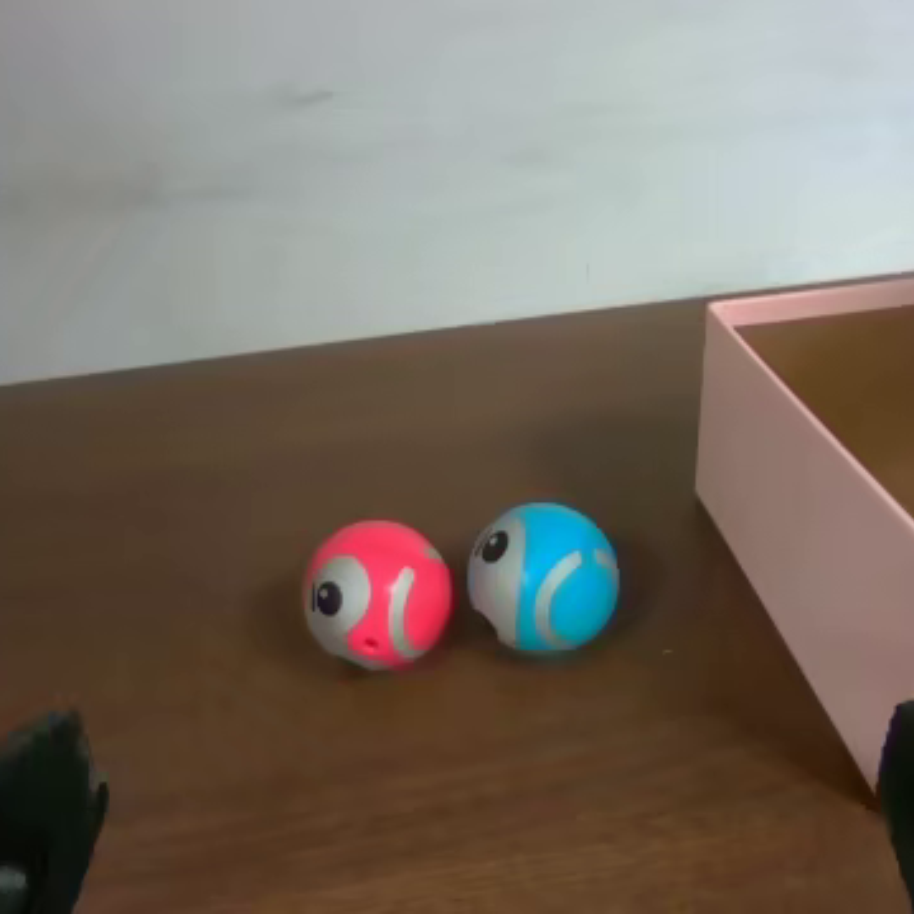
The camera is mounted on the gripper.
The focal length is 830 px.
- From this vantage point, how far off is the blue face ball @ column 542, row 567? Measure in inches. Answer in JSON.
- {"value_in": 11.9}
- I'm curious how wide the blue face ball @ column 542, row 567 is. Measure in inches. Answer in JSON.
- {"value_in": 2.2}
